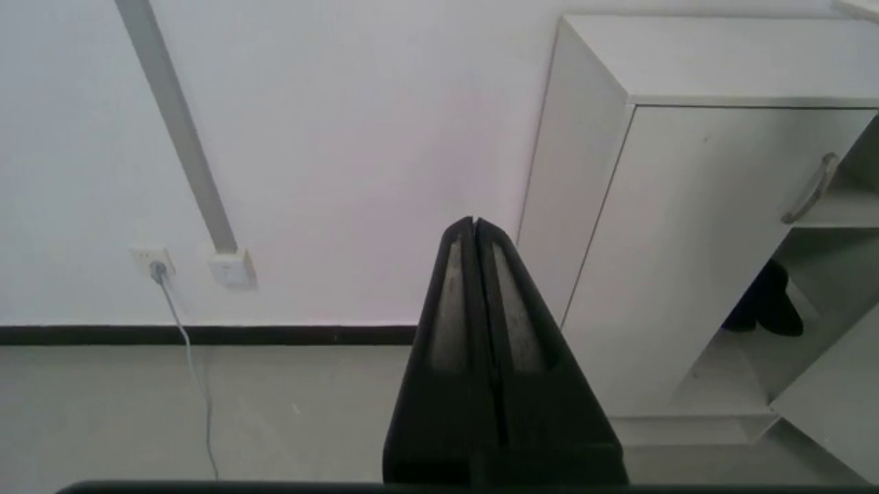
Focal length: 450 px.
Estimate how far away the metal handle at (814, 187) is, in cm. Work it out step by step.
Actual size ≈ 9.3 cm
Edges: (791, 222), (837, 155)
Apparent size = √((837 - 791)² + (222 - 155)²) = 81 px
Distance from the camera = focal length · actual size / apparent size = 450 · 9.3 / 81 = 51.7 cm
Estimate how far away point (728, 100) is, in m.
0.46
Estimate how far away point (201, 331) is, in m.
1.16
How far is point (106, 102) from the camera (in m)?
0.75
